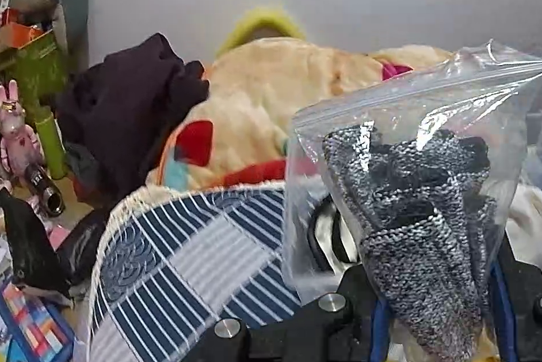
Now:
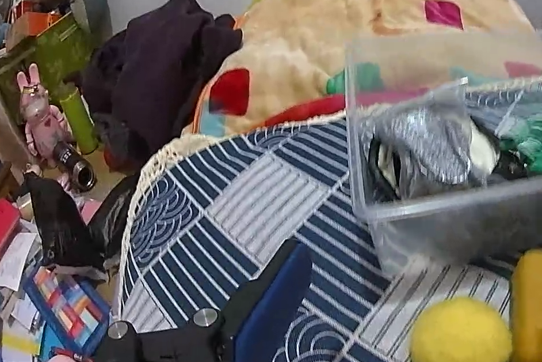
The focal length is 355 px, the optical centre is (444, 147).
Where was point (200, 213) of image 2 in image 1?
[162, 262]
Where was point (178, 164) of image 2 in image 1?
[144, 214]
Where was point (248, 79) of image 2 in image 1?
[212, 132]
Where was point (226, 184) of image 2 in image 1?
[185, 238]
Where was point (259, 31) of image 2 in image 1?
[225, 84]
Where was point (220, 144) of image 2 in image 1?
[182, 200]
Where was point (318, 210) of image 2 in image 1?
[263, 271]
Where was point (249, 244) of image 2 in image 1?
[204, 294]
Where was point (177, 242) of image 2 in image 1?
[142, 285]
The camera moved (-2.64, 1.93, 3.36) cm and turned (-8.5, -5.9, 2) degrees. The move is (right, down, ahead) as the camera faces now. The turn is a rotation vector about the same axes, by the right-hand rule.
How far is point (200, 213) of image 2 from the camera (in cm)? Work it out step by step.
Same point in image 1: (162, 262)
Lens distortion: too large to triangulate
Estimated depth: about 21.1 cm
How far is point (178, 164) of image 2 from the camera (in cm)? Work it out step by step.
Same point in image 1: (144, 214)
Lens distortion: too large to triangulate
Estimated depth: about 23.9 cm
